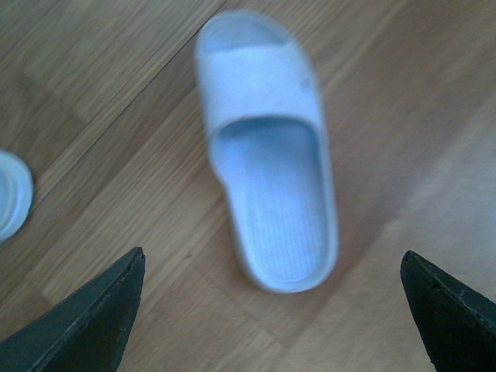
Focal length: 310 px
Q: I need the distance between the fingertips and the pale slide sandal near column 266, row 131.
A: 171 mm
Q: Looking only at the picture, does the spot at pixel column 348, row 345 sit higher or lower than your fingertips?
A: lower
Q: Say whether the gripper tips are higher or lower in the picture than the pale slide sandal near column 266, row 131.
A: lower
